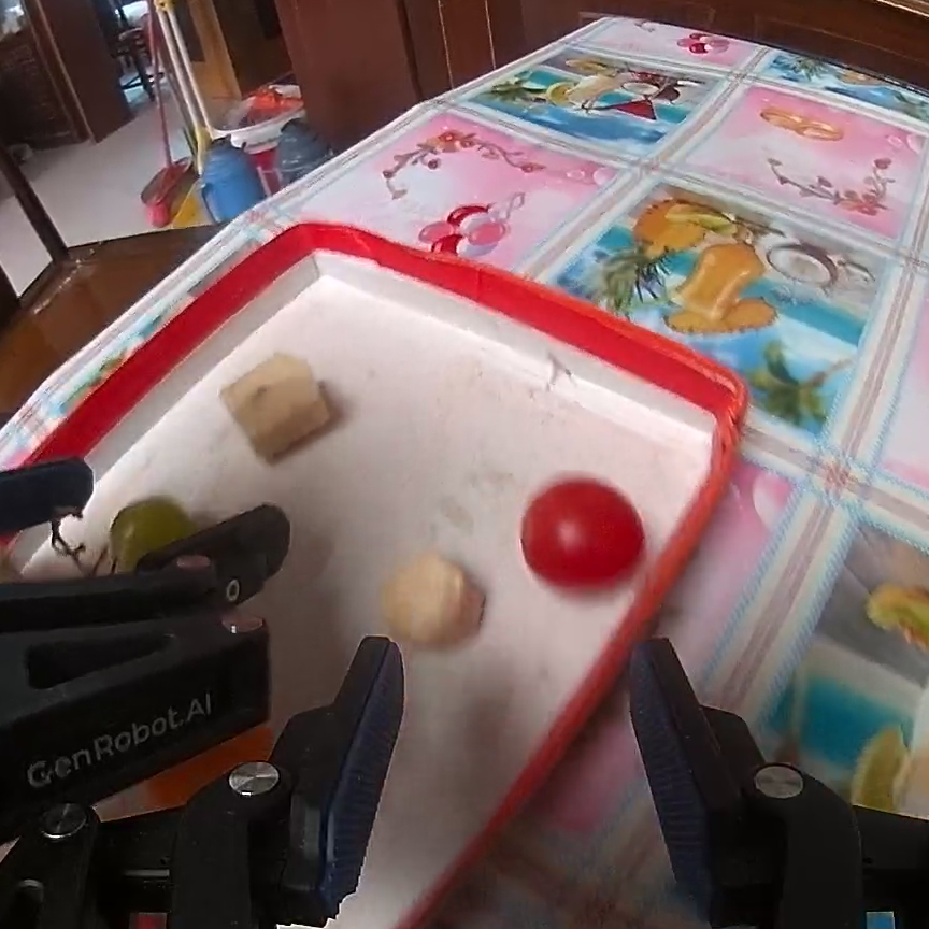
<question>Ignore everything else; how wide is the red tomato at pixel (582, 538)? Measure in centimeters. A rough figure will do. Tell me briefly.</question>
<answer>About 3cm.</answer>
